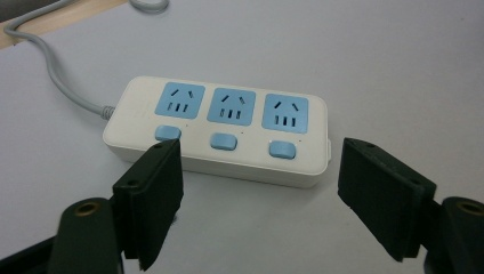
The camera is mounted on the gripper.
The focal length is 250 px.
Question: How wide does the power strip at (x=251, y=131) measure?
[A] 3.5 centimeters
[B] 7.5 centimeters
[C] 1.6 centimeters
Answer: [B] 7.5 centimeters

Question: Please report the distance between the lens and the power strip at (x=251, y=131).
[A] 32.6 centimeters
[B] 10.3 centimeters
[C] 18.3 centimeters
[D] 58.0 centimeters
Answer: [C] 18.3 centimeters

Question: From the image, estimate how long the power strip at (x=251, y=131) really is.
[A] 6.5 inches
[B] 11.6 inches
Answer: [A] 6.5 inches

